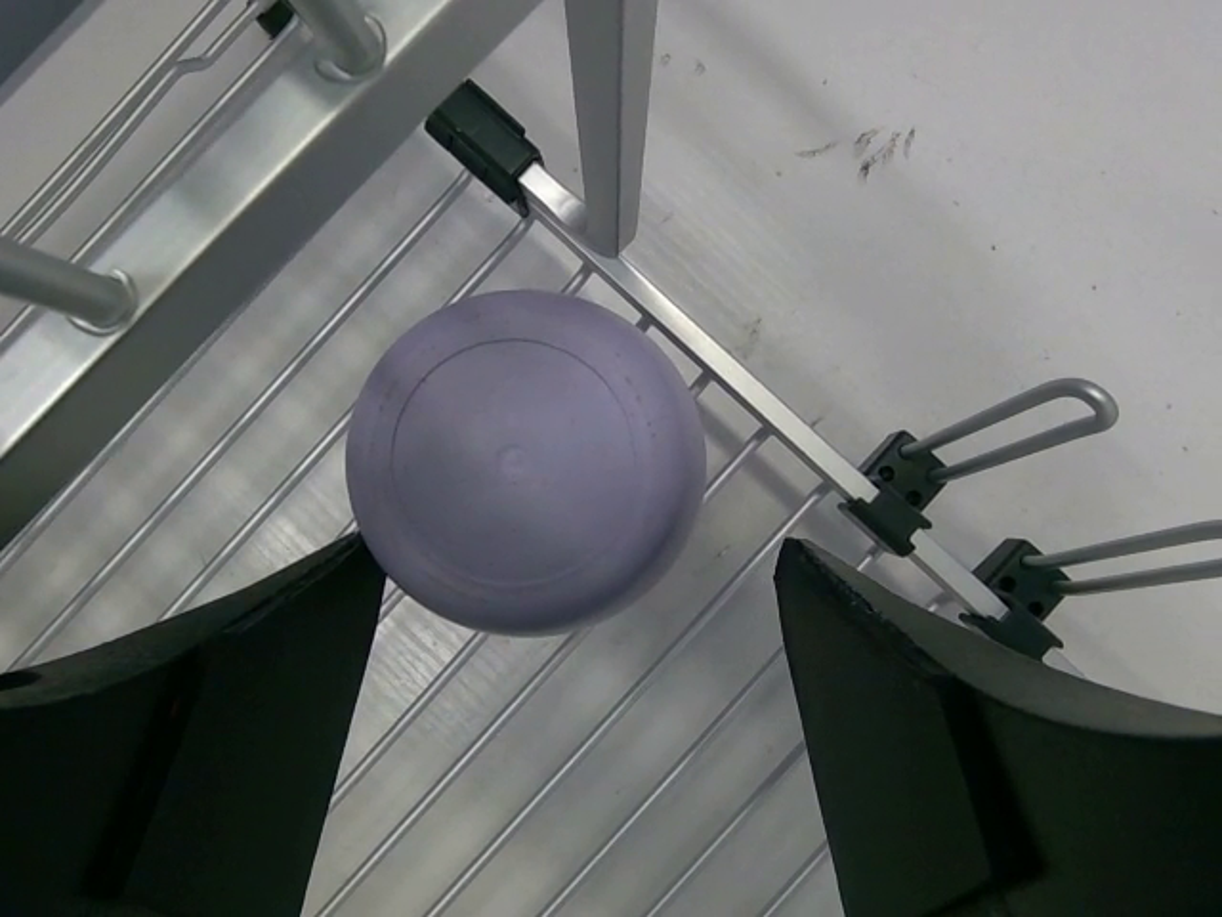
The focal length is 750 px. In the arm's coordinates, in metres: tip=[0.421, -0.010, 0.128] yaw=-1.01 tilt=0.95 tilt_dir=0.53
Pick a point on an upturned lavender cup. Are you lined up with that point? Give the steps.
Upturned lavender cup: pixel (526, 459)
Going straight down, the gripper lands at: (578, 552)
Offset right in the picture ≈ -0.007 m
Offset up in the picture ≈ 0.015 m
Picture right, in the arm's axes = (cos(yaw), sin(yaw)) = (cos(-1.01), sin(-1.01)) = (0.532, -0.847)
Picture up, in the arm's axes = (-sin(yaw), cos(yaw)) = (0.847, 0.532)
Move = offset right · picture right + offset up · picture up = -0.007 · (0.532, -0.847) + 0.015 · (0.847, 0.532) = (0.009, 0.014) m
Goal = tip + move = (0.421, -0.010) + (0.009, 0.014) = (0.430, 0.004) m
Length of the move = √(0.009² + 0.014²) = 0.017 m
Lined up (within 0.02 m)? 0.017 < 0.02, so yes
